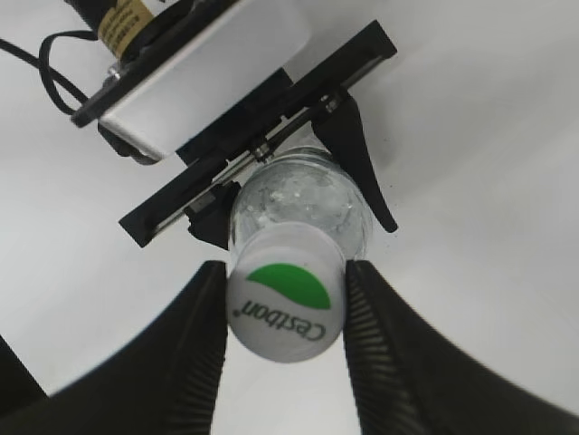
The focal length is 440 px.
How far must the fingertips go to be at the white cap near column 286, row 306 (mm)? 21 millimetres
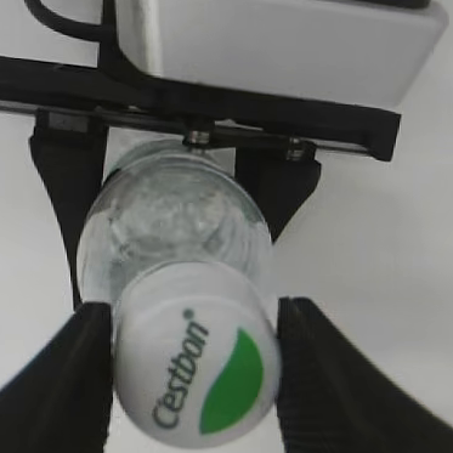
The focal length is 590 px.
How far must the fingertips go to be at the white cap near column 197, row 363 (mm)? 23 millimetres
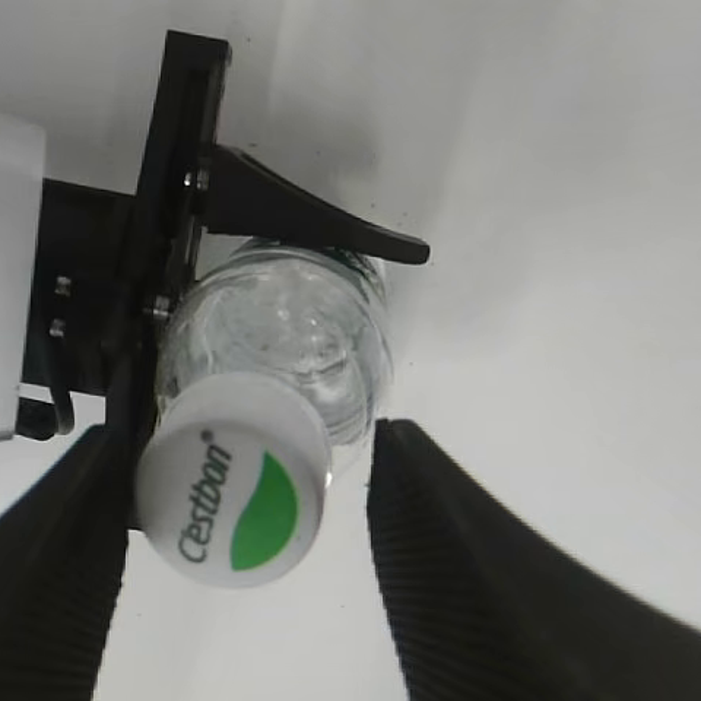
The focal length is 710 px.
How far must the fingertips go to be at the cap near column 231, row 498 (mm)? 19 millimetres
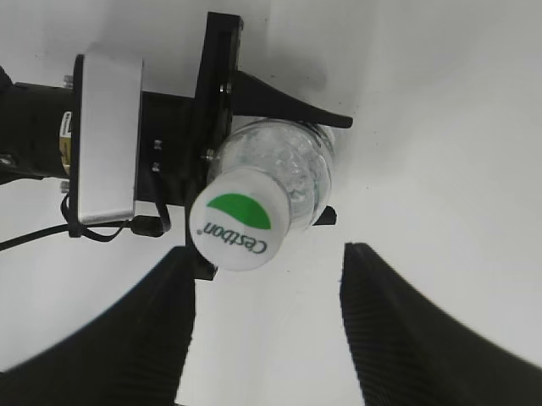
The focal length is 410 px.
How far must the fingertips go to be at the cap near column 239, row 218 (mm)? 19 millimetres
